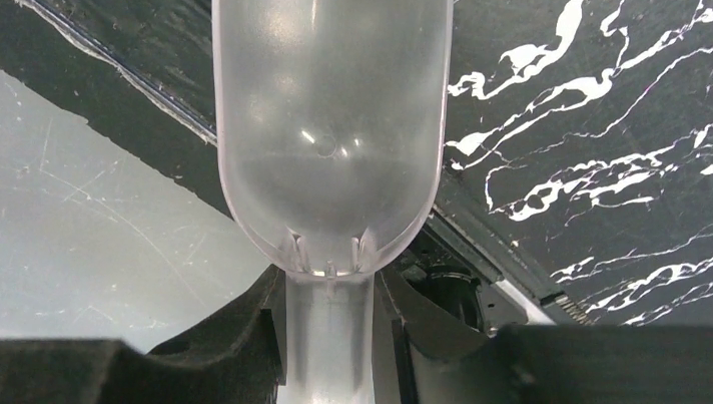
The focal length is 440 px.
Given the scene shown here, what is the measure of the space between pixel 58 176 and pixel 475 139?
0.979 ft

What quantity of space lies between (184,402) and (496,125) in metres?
0.267

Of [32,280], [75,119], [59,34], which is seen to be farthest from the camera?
[32,280]

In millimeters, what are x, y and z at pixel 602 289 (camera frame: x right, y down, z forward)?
(220, 78, 396)

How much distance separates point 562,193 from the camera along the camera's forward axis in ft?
1.044

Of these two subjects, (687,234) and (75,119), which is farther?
(687,234)

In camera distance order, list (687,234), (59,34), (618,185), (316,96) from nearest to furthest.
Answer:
(316,96) < (59,34) < (618,185) < (687,234)

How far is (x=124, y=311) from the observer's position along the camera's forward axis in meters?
0.429

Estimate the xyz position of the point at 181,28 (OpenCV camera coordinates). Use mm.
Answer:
(-98, -97, 240)

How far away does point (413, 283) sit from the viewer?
0.362 m

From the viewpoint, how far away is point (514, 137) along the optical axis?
0.939 ft

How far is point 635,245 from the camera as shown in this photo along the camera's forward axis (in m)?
0.355

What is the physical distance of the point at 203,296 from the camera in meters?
0.409

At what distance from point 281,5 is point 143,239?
302 millimetres

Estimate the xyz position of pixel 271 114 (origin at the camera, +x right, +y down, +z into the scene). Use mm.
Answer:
(-22, -23, 114)

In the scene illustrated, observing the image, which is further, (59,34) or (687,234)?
(687,234)

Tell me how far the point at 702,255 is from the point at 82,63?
475 millimetres

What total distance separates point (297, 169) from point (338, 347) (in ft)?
0.162

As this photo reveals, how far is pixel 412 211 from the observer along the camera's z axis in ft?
0.395

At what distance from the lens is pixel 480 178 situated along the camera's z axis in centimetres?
31.0

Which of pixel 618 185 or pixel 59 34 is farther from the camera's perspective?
pixel 618 185

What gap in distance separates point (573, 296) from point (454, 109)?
23.9cm

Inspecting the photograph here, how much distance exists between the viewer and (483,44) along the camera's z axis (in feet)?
0.802
